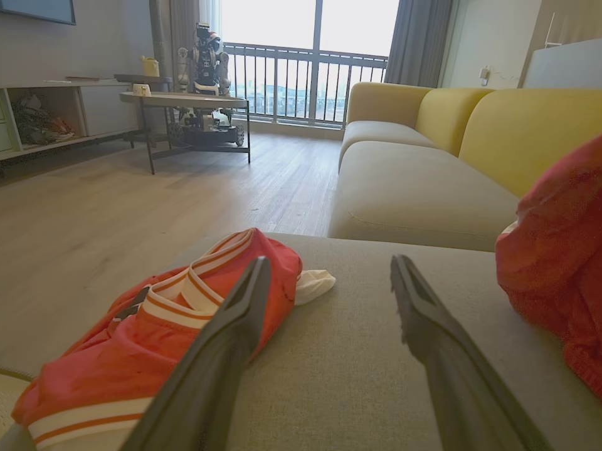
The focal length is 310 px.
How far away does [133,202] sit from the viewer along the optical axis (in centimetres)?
160.3

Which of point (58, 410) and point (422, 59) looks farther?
point (422, 59)

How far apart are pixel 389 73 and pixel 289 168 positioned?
1988 millimetres

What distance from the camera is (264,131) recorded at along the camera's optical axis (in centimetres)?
393.6

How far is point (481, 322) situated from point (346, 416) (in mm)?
188

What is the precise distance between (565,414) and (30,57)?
10.058 feet

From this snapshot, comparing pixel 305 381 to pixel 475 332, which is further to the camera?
pixel 475 332

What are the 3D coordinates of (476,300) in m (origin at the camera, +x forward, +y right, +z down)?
(0.345, 0.211, 0.090)

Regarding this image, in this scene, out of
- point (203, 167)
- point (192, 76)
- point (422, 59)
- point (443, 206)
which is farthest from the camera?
point (422, 59)

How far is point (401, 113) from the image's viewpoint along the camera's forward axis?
8.891 feet

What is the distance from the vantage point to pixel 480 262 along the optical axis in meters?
0.438

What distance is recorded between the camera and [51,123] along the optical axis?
2.078m

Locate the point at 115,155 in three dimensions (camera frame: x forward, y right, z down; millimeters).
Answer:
(2464, -1407, -537)

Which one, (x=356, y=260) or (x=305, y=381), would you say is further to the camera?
(x=356, y=260)

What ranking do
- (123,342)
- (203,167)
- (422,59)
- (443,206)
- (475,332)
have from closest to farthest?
(123,342)
(475,332)
(443,206)
(203,167)
(422,59)

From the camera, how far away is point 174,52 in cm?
342.6

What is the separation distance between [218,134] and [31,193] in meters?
1.540

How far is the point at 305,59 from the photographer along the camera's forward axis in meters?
3.749

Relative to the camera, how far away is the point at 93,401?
0.197 metres

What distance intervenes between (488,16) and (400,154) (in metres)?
1.756

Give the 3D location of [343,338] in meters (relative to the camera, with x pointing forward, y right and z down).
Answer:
(0.293, 0.042, 0.111)

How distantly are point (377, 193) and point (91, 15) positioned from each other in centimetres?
302.5

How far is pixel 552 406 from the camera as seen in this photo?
221mm
